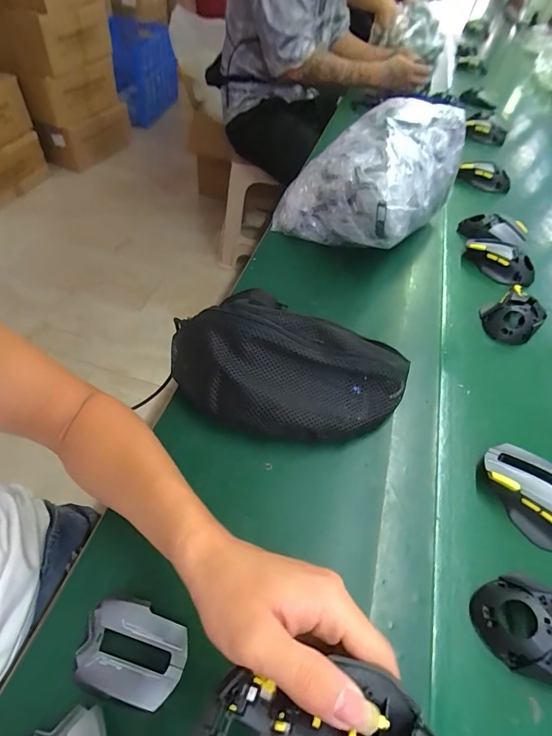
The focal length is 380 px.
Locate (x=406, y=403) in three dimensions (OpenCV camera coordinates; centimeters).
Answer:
(15.1, 4.1, 43.8)

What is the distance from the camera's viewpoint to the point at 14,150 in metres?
1.637

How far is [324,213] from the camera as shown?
579 millimetres

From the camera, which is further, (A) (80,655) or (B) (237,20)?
(B) (237,20)

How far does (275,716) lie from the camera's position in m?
0.194

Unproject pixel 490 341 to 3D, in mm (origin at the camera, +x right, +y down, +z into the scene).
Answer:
(300, -37, 529)

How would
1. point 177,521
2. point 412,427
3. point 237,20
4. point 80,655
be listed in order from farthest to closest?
point 237,20, point 412,427, point 80,655, point 177,521

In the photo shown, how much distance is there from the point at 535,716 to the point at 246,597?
0.268m

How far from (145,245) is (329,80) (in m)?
1.057

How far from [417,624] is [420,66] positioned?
1.267 m

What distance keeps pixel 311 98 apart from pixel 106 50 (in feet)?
4.238

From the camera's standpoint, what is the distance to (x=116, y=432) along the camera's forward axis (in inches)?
13.16

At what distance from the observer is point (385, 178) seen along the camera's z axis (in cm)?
48.9

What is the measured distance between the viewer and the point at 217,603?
8.22 inches

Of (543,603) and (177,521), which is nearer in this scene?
(177,521)

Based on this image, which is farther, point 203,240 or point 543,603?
point 203,240

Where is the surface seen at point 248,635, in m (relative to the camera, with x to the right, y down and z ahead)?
(-0.014, 0.136, 0.192)

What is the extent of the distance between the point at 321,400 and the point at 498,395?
99.2cm

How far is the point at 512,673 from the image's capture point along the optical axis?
0.987 feet

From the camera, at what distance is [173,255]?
174.1cm

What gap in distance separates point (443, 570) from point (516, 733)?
0.110 m

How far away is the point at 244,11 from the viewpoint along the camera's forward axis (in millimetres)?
1025

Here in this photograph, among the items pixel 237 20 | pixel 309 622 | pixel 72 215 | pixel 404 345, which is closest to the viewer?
pixel 309 622
